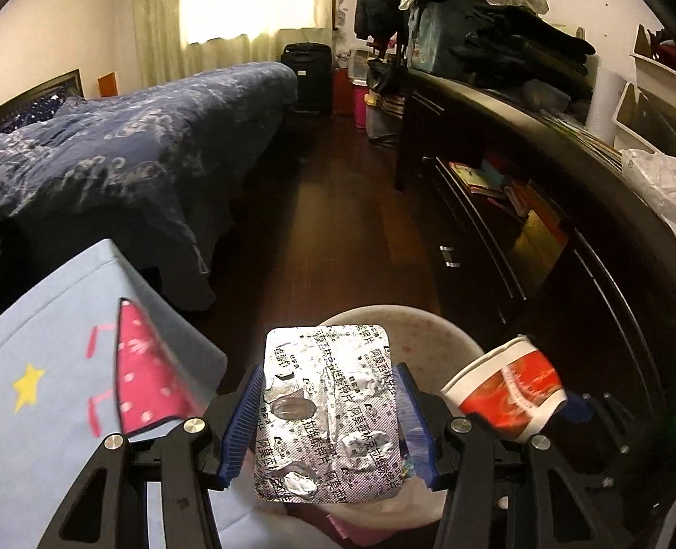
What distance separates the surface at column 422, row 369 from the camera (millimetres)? ~344mm.
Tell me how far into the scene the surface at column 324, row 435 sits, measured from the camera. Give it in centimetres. ~9.7cm.
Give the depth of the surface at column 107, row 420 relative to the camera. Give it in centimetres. ~11.9cm.
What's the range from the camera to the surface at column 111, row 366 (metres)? ~0.146m.
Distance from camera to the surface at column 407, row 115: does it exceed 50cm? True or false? True.
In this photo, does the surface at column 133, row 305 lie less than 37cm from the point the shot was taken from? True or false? True.
